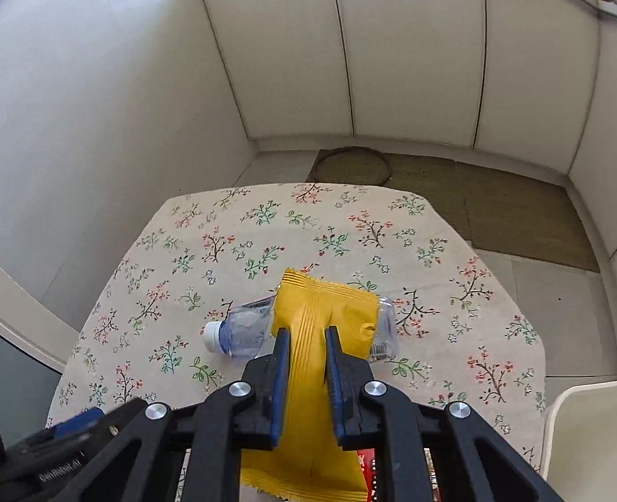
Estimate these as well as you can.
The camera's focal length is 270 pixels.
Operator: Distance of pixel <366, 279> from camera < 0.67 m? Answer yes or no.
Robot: yes
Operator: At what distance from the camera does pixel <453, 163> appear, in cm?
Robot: The depth is 81.6 cm.
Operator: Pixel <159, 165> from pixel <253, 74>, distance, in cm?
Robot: My estimate is 42.8 cm.
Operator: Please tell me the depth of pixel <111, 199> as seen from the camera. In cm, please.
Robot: Roughly 47.5 cm.
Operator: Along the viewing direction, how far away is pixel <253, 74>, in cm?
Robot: That's 74.0 cm.
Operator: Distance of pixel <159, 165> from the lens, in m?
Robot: Looks like 0.596 m.
